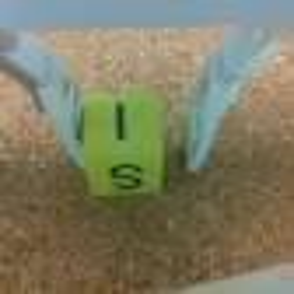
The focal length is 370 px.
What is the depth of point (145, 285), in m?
0.155
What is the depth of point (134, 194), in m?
0.176
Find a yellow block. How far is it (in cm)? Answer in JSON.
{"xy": [124, 138], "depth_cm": 14.0}
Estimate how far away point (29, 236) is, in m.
0.166
